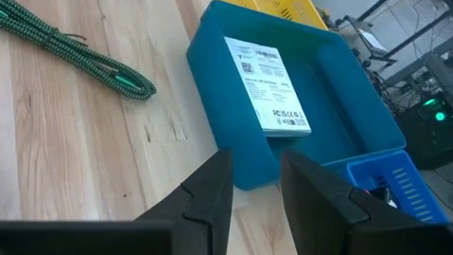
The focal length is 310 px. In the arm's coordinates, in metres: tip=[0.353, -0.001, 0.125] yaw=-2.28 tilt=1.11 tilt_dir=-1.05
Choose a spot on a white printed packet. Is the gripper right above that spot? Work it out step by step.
White printed packet: pixel (267, 84)
Where the gripper would land: (122, 243)
Gap right in the picture ~ 0.113 m
Gap up in the picture ~ 0.171 m
Picture right, in the arm's axes = (cos(yaw), sin(yaw)) = (cos(-2.28), sin(-2.28)) = (-0.651, -0.759)
Picture up, in the arm's axes = (-sin(yaw), cos(yaw)) = (0.759, -0.651)
Move = gap right * picture right + gap up * picture up = 0.113 * (-0.651, -0.759) + 0.171 * (0.759, -0.651) = (0.056, -0.197) m
New position = tip + move = (0.353, -0.001) + (0.056, -0.197) = (0.409, -0.198) m
Distance to move = sqrt(0.056**2 + (-0.197)**2) = 0.205 m
Lined up (within 0.02 m)? 0.205 >= 0.02, so no
